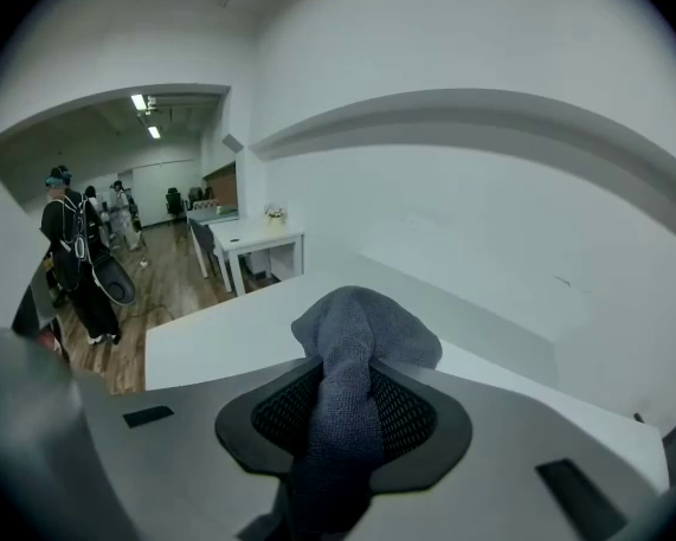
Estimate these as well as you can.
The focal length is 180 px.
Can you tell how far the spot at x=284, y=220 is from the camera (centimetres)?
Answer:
147.7 centimetres
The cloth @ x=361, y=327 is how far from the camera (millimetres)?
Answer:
104 millimetres
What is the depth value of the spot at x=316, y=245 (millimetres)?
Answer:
1254 millimetres
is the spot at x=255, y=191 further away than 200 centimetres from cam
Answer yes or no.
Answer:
No
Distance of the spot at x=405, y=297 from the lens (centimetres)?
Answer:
63.4 centimetres
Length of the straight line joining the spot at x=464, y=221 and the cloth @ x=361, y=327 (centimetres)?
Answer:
66.4 centimetres
